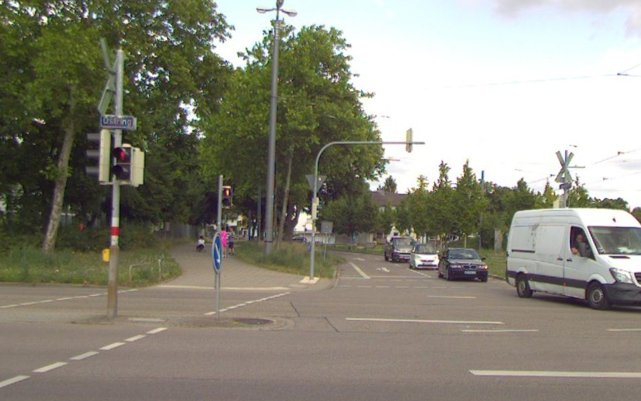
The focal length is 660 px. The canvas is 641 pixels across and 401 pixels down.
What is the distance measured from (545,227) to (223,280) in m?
9.62

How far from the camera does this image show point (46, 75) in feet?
70.1

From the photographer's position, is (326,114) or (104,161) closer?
(104,161)

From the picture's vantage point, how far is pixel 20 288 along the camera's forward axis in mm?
15773

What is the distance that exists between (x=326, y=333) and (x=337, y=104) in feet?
97.2

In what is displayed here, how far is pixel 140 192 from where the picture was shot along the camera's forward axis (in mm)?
38392

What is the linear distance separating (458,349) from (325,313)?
3758mm

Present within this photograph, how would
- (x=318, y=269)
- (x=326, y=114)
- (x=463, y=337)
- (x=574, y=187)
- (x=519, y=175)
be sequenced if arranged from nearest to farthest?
(x=463, y=337)
(x=318, y=269)
(x=326, y=114)
(x=574, y=187)
(x=519, y=175)

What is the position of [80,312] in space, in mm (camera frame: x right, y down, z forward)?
(-3974, 1792, 10885)

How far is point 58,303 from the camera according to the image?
40.8ft

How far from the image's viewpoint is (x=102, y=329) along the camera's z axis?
923cm

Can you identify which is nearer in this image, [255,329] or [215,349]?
[215,349]

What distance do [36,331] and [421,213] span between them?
5050 cm

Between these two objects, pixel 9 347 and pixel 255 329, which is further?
pixel 255 329

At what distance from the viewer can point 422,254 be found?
129 ft

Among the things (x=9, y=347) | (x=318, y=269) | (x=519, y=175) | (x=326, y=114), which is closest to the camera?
(x=9, y=347)

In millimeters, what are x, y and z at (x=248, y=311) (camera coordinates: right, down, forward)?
(-1292, 1923, 11790)

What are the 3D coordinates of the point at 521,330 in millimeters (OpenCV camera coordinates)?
(3249, 2016, 10522)

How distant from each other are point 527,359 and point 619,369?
1.05m

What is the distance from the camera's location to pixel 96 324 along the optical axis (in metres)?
9.67

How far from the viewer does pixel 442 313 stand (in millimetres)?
12720

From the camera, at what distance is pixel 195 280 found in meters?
20.0

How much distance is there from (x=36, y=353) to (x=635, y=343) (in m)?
8.18
